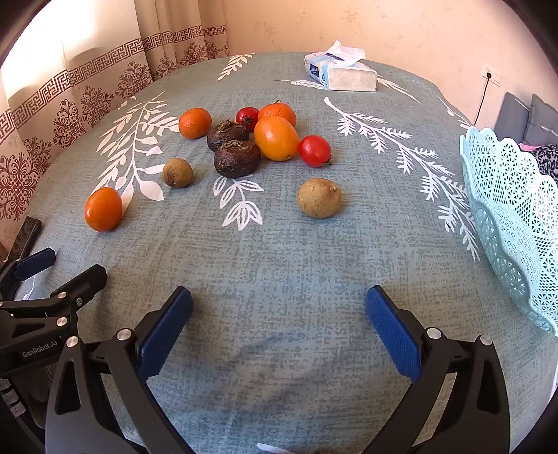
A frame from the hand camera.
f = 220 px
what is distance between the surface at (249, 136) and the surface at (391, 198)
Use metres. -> 0.150 metres
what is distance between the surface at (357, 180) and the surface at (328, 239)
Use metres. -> 0.063 metres
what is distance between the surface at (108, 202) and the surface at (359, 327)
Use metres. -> 0.197 metres
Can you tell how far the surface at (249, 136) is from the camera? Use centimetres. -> 20.8 centimetres
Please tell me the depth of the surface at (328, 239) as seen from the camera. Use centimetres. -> 13.1 centimetres
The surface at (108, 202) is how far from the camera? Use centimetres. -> 13.5 centimetres
